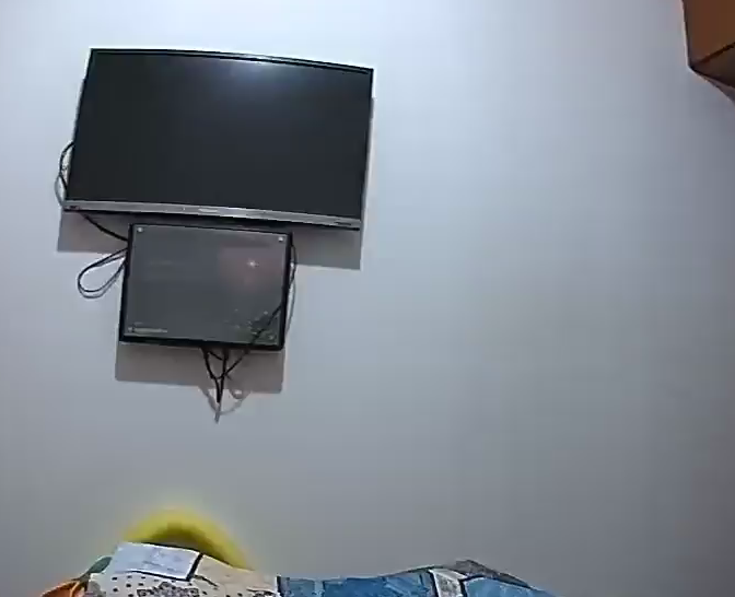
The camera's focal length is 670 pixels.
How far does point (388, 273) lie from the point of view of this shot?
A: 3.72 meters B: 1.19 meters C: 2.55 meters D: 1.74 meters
D

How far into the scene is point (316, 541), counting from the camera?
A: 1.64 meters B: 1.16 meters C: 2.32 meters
A

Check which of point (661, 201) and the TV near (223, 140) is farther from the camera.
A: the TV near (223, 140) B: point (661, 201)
B

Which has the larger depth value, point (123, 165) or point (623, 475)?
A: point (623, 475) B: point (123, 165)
A

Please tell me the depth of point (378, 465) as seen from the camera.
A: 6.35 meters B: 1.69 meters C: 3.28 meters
B

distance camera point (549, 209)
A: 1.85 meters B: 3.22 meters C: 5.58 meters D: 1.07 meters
A

